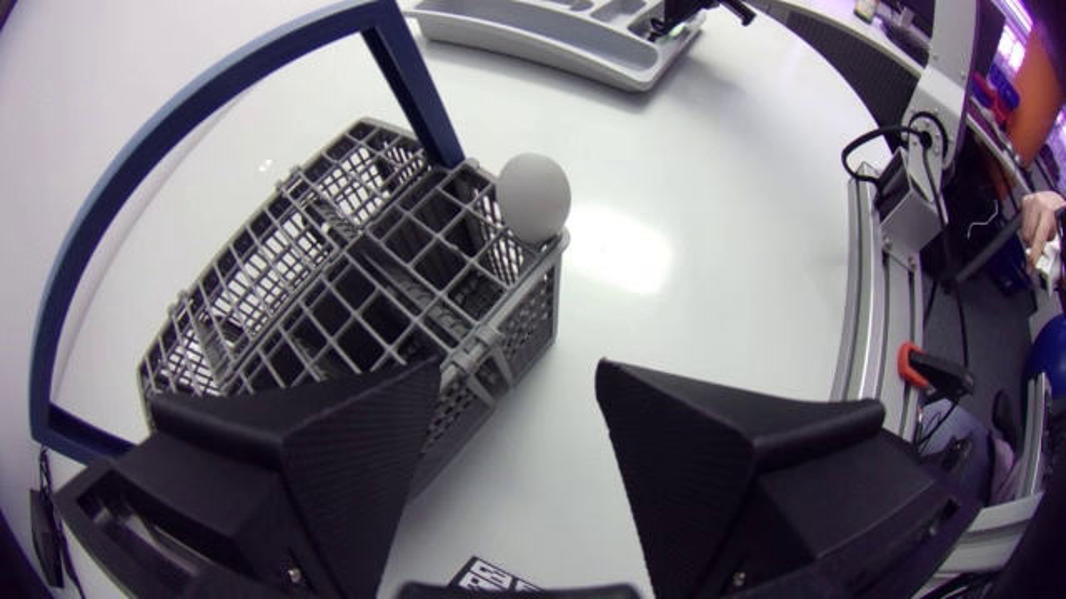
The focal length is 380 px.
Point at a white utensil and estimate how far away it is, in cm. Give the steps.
Pixel: (533, 190)
Opposite edges: (497, 198), (570, 198)
Size in the image = 570 - 497 = 73 px
Real size ~ 2.6 cm
Depth = focal length * real size / size in the image = 380 * 2.6 / 73 = 13.5 cm
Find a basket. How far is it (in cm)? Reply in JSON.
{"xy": [333, 285], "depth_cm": 14.8}
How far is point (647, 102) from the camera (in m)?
0.358
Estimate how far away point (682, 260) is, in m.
0.268
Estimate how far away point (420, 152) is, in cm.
17.2
